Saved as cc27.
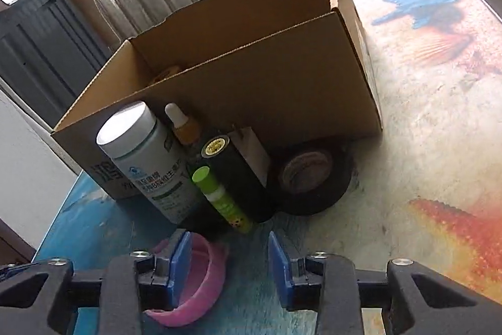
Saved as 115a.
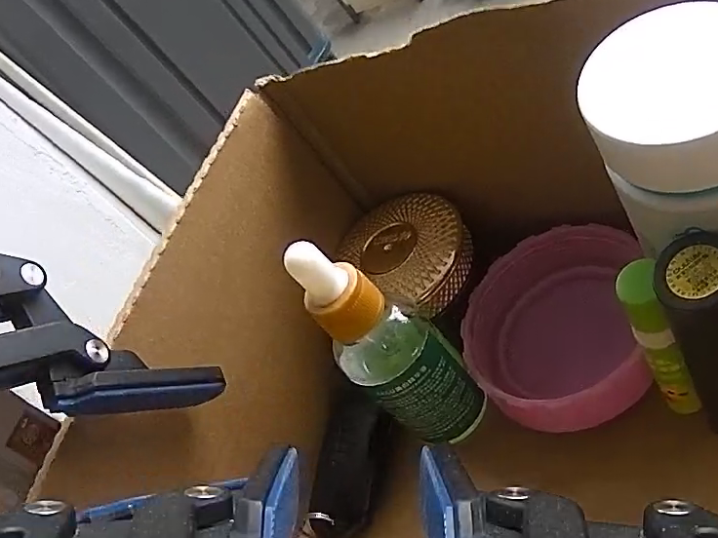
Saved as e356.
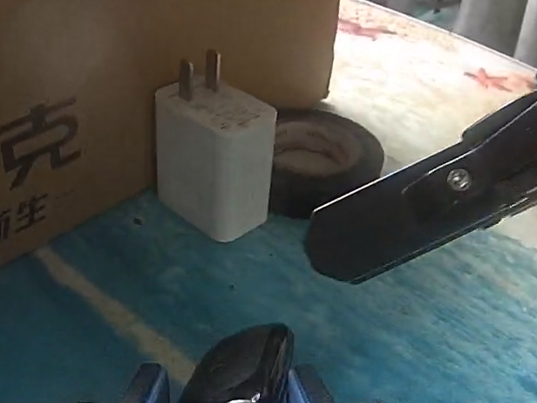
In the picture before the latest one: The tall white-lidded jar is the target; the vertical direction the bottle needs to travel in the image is up.
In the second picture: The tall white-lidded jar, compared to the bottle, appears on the right side in the image.
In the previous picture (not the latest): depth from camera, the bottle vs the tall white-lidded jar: farther
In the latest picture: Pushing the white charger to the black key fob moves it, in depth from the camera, closer
